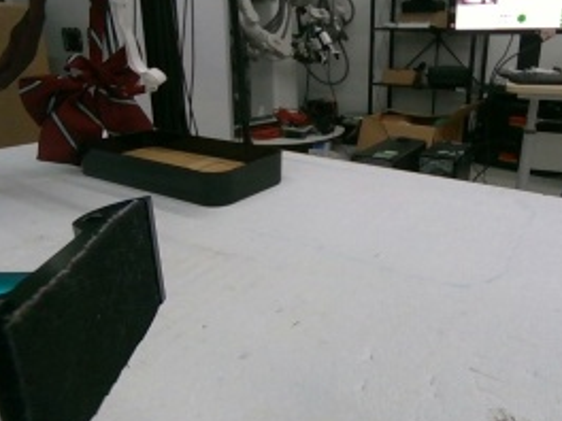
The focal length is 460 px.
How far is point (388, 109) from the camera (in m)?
3.408
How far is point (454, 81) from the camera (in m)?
2.926
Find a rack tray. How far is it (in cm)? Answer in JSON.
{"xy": [182, 169], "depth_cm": 38.6}
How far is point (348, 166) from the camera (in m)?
0.503
